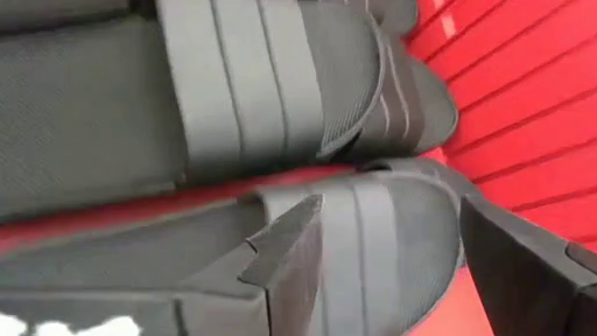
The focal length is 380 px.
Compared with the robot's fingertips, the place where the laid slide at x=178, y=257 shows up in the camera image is lower.
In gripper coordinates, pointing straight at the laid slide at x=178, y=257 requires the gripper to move down.
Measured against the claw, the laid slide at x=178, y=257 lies left.
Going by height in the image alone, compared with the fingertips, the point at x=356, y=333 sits lower.
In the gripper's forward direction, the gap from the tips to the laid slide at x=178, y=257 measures 5.1 cm.
